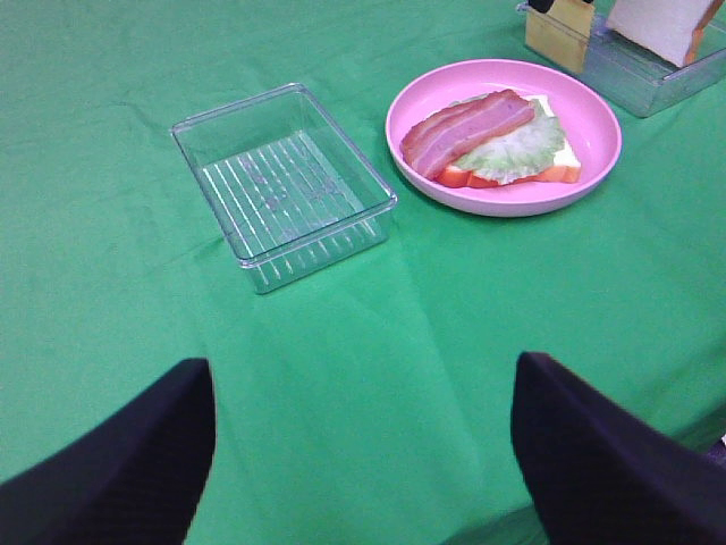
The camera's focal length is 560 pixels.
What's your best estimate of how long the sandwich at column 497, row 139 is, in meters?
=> 0.15 meters, roughly.
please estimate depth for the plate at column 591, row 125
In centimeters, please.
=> It's 53 centimeters away.
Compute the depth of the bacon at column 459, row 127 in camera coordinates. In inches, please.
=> About 20 inches.
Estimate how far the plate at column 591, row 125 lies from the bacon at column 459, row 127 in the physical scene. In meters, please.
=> Roughly 0.13 meters in a straight line.
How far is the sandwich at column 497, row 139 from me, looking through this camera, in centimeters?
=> Approximately 51 centimeters.
